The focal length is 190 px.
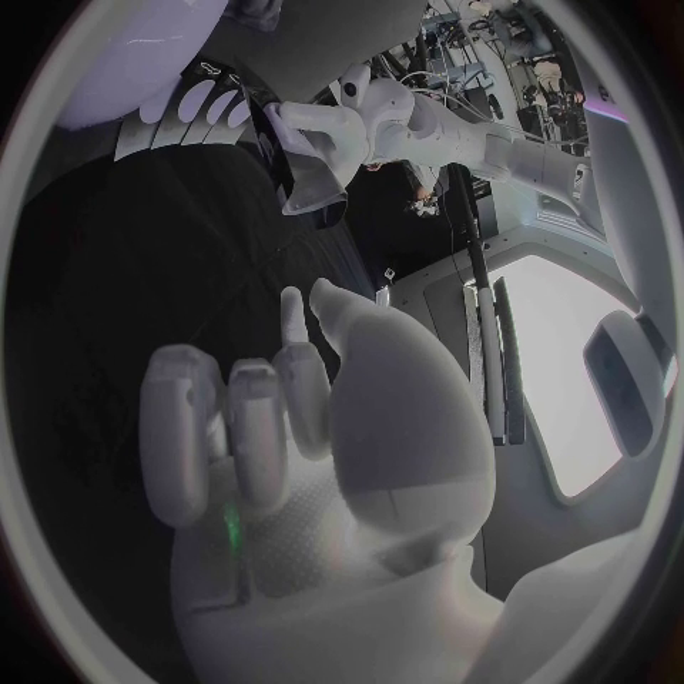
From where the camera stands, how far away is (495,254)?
1.968 m

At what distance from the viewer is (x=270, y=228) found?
1044mm

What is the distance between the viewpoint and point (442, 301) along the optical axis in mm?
2076

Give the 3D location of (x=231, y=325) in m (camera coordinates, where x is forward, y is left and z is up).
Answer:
(0.692, 0.421, 0.046)

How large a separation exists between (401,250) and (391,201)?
0.605 m

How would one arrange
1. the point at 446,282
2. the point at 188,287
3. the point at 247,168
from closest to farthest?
1. the point at 188,287
2. the point at 247,168
3. the point at 446,282

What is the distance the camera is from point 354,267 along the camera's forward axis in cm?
242.5

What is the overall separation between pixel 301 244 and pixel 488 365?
1.304 metres

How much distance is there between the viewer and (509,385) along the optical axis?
0.352 m

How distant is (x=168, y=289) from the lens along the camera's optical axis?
46.5 cm

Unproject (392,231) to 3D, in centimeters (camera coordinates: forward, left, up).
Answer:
(260.1, -81.0, 128.5)

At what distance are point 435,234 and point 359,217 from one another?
113.8 cm

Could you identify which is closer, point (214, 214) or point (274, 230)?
point (214, 214)

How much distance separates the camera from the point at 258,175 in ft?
3.393

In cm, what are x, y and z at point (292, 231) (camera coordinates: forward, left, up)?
(127.7, 32.3, 62.6)

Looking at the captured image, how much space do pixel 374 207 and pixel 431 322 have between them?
1562mm

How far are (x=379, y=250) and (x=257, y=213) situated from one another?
2.211m

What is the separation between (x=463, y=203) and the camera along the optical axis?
20.25 inches

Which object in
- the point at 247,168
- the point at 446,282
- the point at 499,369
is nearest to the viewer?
the point at 499,369

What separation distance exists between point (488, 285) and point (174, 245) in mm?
1032

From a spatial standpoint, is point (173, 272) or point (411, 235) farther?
point (411, 235)

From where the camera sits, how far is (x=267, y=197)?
1.081 metres

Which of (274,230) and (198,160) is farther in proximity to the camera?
(274,230)
